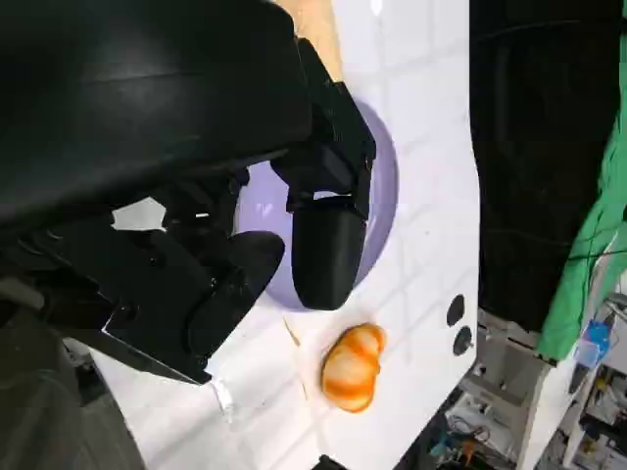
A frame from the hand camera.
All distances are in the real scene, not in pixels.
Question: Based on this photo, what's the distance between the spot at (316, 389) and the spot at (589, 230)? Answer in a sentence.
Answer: The straight-line distance between the spot at (316, 389) and the spot at (589, 230) is 738mm.

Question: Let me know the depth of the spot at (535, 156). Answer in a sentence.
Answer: From the viewpoint of this photo, the spot at (535, 156) is 825mm away.

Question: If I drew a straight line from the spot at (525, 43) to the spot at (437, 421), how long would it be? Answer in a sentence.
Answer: The straight-line distance between the spot at (525, 43) and the spot at (437, 421) is 1010mm.

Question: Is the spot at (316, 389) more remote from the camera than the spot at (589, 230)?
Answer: no

